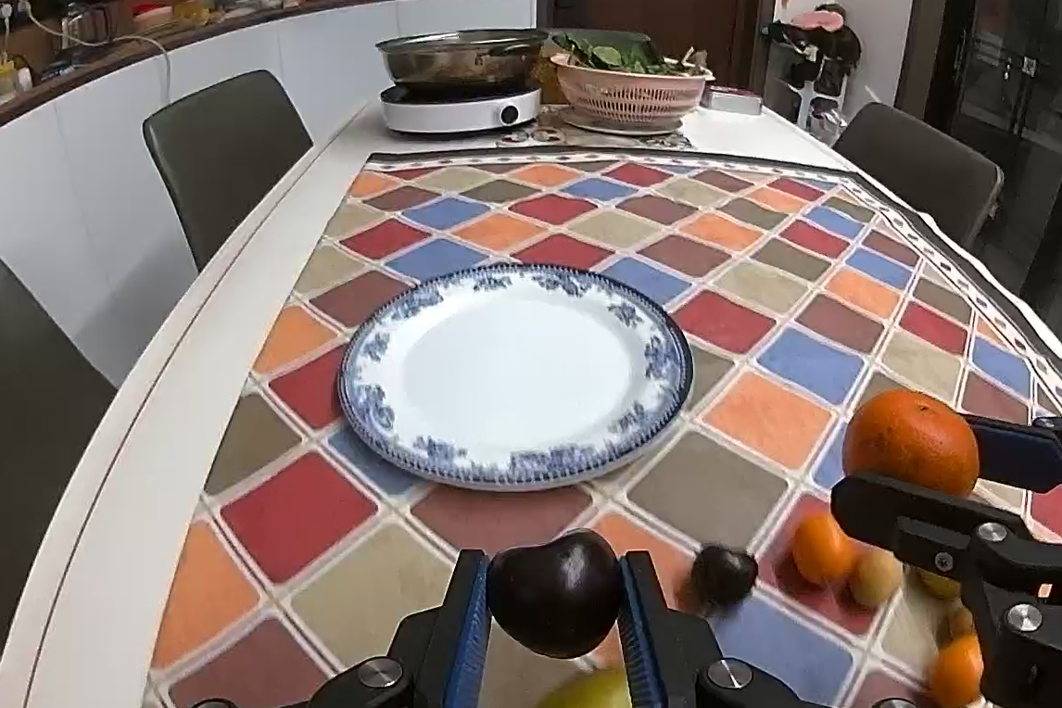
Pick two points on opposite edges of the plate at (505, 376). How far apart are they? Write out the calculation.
Real size ≈ 21.2 cm
Edges: (338, 376), (691, 376)
Size in the image = 691 - 338 = 353 px
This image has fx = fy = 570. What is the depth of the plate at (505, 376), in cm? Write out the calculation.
Depth = focal length * real size / size in the image = 570 * 21.2 / 353 = 34.2 cm
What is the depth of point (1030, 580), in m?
0.080
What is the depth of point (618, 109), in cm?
71.0
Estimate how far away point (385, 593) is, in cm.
24.0
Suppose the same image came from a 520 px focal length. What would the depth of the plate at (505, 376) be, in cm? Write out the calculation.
Depth = focal length * real size / size in the image = 520 * 21.2 / 353 = 31.2 cm
